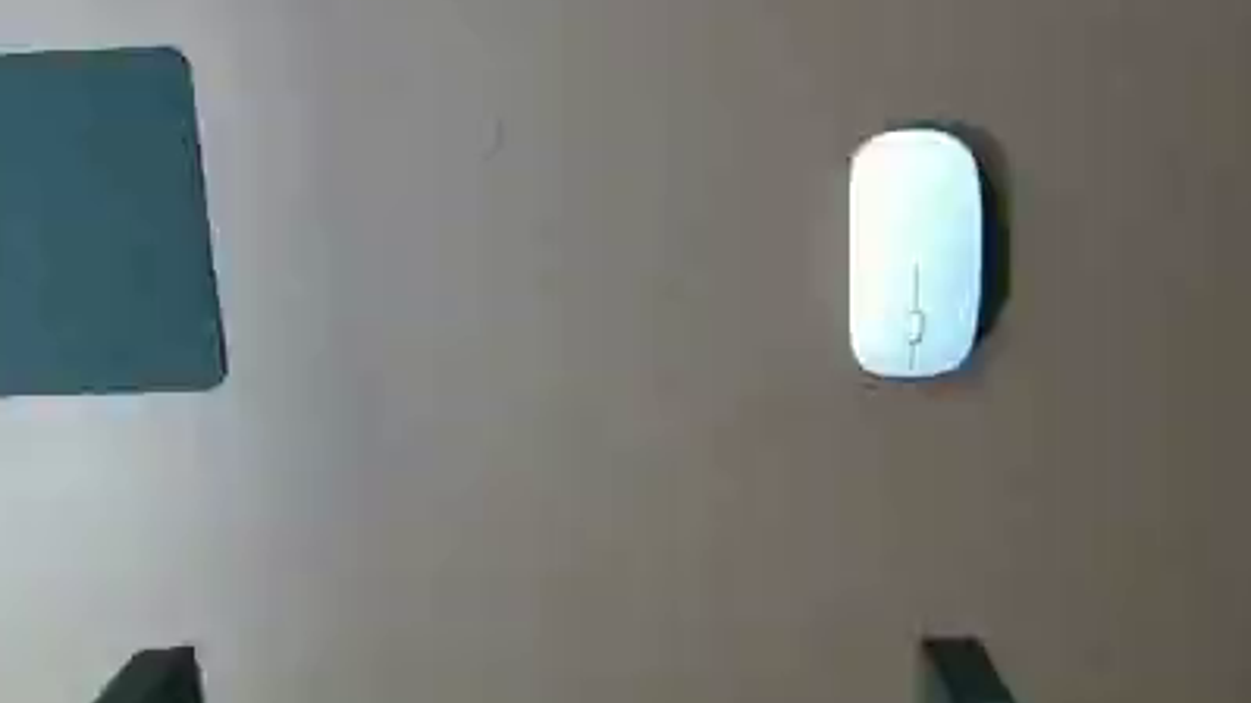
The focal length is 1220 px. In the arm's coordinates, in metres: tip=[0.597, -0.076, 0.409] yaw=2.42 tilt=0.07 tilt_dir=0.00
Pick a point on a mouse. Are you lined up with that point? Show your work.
Mouse: pixel (917, 180)
Where the gripper would land: (671, 198)
Gap right in the image: about 0.108 m
Gap up in the image: about 0.009 m
Image right, in the arm's axes = (cos(yaw), sin(yaw)) = (cos(2.42), sin(2.42)) = (-0.751, 0.661)
Image up, in the arm's axes = (-sin(yaw), cos(yaw)) = (-0.661, -0.751)
Move = gap right * image right + gap up * image up = 0.108 * (-0.751, 0.661) + 0.009 * (-0.661, -0.751) = (-0.087, 0.065) m
Target = tip + move = (0.597, -0.076) + (-0.087, 0.065) = (0.510, -0.011) m
Distance to move = sqrt((-0.087)^2 + 0.065^2) = 0.109 m
Lined up (within 0.02 m)? 0.109 >= 0.02, so no
